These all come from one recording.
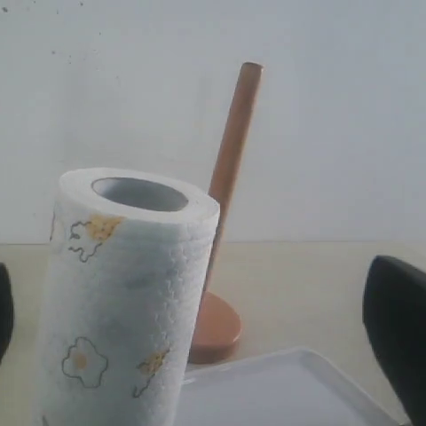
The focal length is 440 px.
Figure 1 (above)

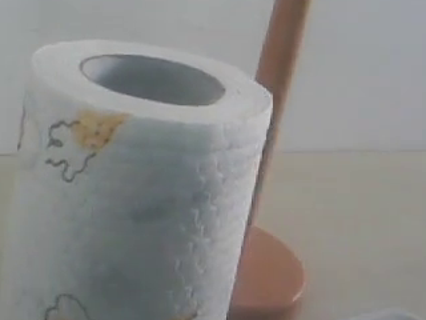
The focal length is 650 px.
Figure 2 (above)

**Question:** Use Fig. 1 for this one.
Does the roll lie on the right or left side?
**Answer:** Left.

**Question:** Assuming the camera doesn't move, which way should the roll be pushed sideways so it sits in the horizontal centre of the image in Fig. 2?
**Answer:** Right.

